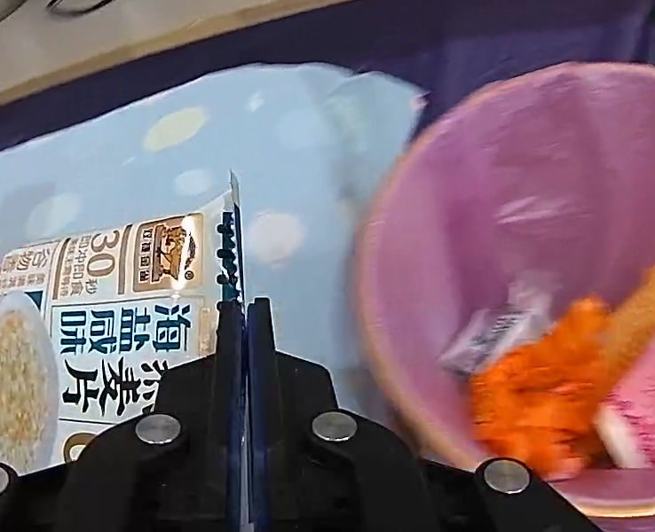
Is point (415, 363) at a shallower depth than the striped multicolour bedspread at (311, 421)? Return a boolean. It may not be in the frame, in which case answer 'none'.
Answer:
none
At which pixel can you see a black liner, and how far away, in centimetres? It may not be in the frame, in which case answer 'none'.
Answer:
none
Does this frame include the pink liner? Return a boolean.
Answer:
true
